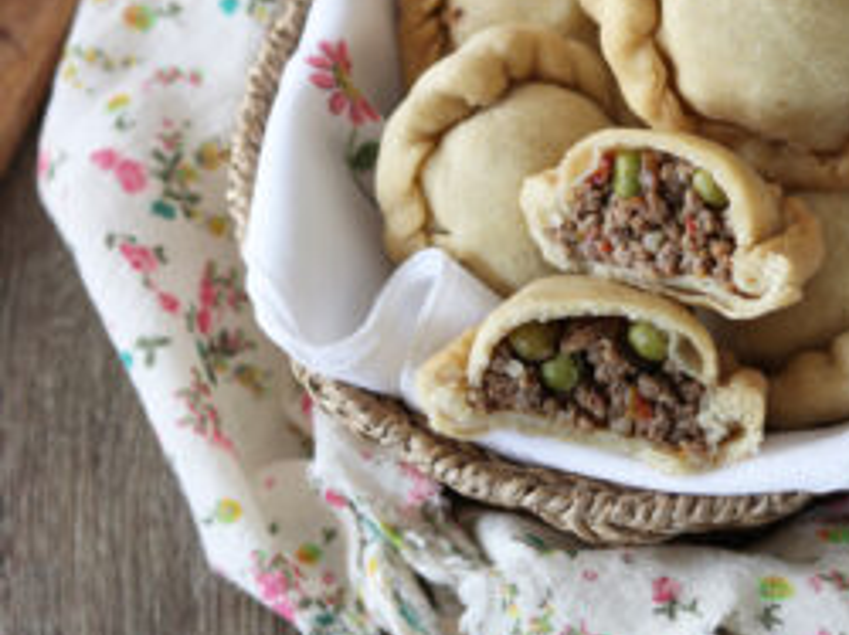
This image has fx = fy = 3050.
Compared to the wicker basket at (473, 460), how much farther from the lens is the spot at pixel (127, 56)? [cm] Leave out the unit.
13.8
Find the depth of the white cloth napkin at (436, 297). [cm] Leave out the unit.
75.3
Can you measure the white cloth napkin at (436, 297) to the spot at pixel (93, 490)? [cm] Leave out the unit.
15.8
